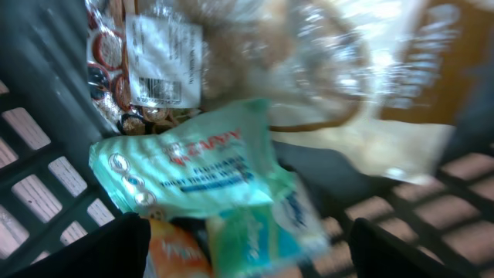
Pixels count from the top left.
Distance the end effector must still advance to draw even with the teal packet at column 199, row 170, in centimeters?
That'd be 5.5 centimeters.

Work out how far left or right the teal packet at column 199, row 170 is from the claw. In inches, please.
Best guess: 1.1 inches left.

